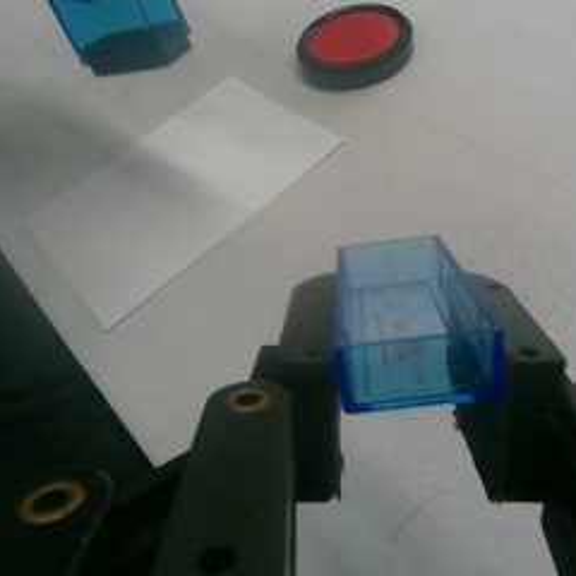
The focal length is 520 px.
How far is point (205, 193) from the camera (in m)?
0.270
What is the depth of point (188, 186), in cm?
27.6
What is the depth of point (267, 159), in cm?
27.5
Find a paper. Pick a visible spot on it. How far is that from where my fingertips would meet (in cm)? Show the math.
Where the fingertips would meet: pixel (390, 317), depth ≈ 11.2 cm
Paper: pixel (133, 224), depth ≈ 26.7 cm
Forward = object depth − fingertip depth = 26.7 − 11.2 = 15.5 cm
Right of the fingertips ≈ -12.0 cm
Down from the fingertips ≈ -3.9 cm
Total distance = √(forward² + right² + down²) = √(15.5² + (-12.0)² + (-3.9)²) = 20.0 cm
